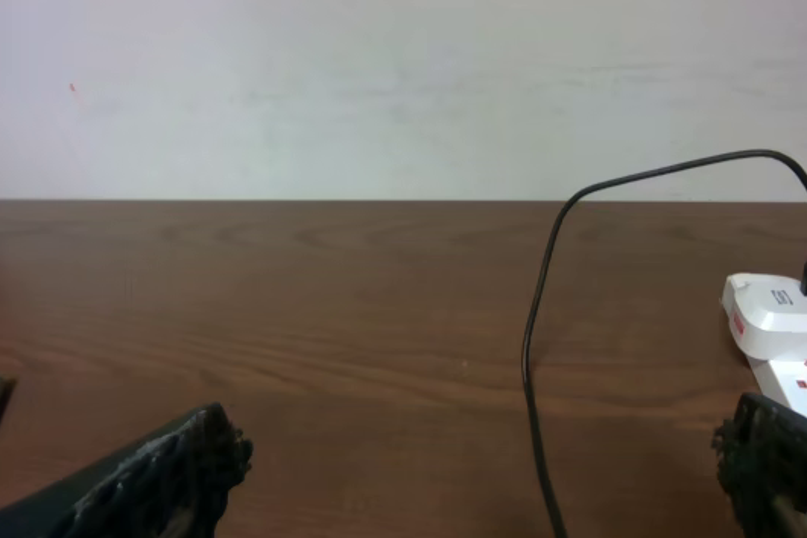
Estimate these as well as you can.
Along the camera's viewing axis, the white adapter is 30 cm out.
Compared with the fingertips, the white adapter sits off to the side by 20 cm to the right.
